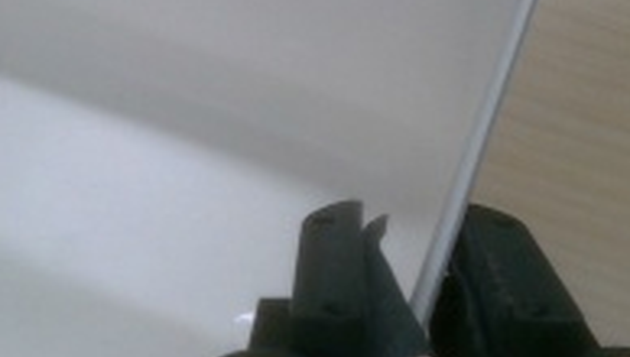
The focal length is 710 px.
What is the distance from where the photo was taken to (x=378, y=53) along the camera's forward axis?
0.741 ft

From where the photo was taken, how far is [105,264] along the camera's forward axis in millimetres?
249

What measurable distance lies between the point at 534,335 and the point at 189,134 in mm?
212

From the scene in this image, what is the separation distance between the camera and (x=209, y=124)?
0.27 m

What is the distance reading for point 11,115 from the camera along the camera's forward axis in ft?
0.92

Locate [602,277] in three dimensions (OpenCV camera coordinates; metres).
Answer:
(0.104, 0.036, 0.249)

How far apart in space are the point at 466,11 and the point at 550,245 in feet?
0.34

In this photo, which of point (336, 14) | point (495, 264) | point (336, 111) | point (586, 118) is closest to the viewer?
point (495, 264)

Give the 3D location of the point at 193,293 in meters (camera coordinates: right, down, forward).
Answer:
(-0.041, 0.040, 0.242)

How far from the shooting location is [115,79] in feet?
0.90

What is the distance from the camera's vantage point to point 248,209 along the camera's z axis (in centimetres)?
25.6

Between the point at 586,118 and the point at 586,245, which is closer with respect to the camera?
the point at 586,245

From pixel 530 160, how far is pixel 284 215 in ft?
0.33

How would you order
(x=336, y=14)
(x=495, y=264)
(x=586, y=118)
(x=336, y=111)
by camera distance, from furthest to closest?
(x=586, y=118), (x=336, y=111), (x=336, y=14), (x=495, y=264)

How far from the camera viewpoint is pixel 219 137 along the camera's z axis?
0.877ft

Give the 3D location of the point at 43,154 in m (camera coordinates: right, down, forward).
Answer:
(-0.102, -0.009, 0.272)

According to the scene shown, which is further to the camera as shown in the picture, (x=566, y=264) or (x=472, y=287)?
(x=566, y=264)

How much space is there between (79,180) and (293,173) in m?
0.08

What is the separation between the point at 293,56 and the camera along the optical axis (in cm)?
24.4

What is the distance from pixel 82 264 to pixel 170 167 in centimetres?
4.7

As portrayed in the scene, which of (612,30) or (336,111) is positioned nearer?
(336,111)

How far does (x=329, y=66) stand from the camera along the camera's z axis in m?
0.24

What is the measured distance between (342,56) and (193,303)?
0.317 ft
